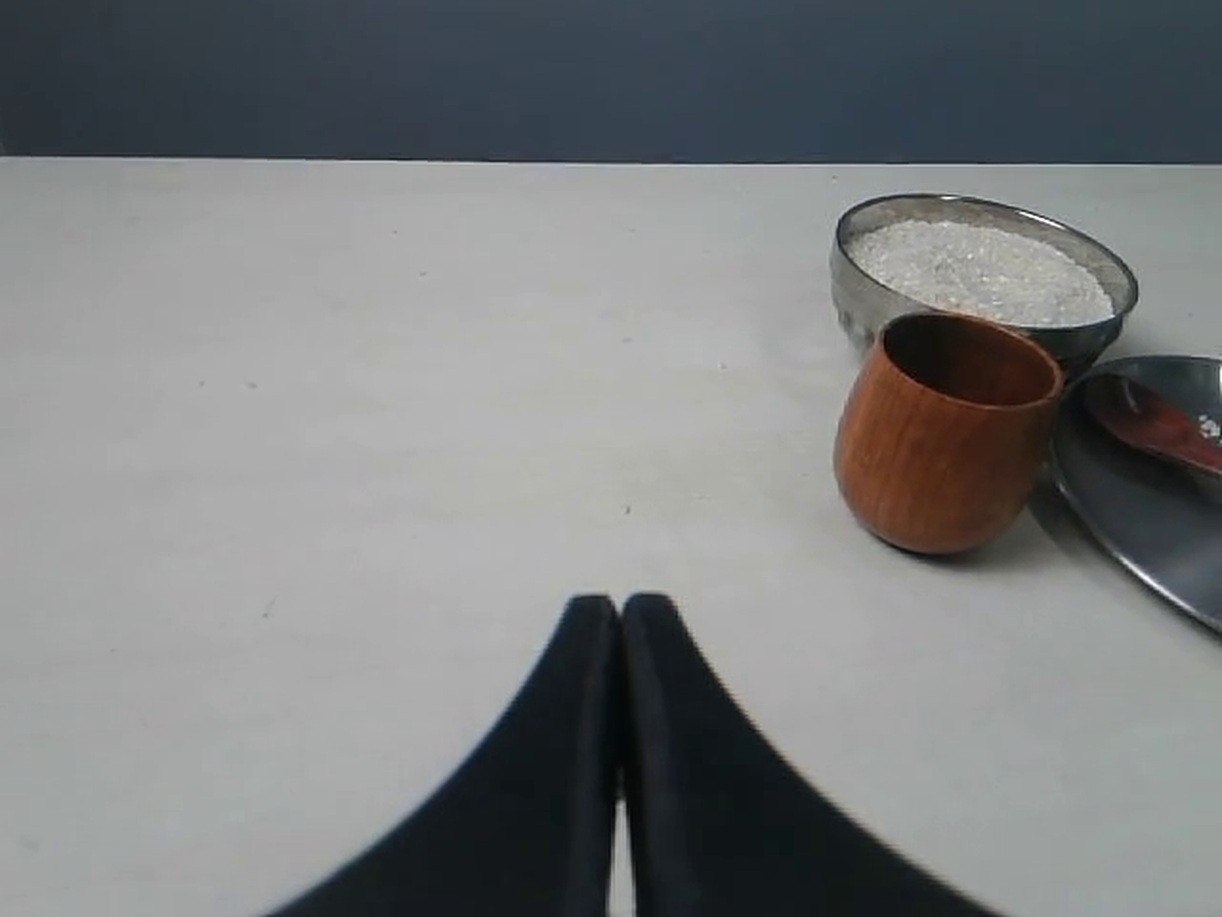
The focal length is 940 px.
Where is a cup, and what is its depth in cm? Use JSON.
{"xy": [944, 430], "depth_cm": 32.6}
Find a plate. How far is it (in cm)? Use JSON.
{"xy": [1152, 514], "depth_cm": 38.5}
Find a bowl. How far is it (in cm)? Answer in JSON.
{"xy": [867, 304], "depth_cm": 42.3}
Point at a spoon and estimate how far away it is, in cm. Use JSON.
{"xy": [1127, 405], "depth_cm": 43.7}
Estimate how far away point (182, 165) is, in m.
0.610
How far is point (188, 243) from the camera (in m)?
0.525
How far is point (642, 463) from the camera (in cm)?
40.3
